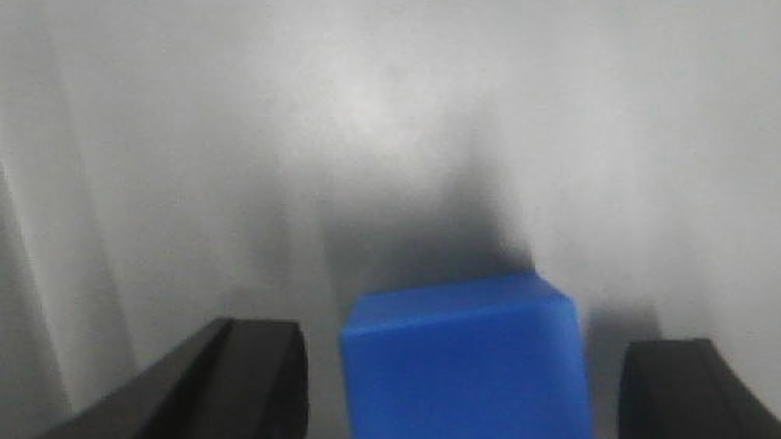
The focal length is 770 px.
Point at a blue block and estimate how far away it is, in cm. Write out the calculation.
Location: (467, 380)
Edge pixels: (353, 434), (586, 402)
Size in pixels = sqrt((586 - 353)^2 + (434 - 402)^2) = 235 px
Physical size ≈ 3.6 cm
Depth = focal length * physical size / size in pixels = 770 * 3.6 / 235 = 11.8 cm
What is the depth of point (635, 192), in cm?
16.0
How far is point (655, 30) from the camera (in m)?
0.16
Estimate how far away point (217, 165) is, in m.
0.15
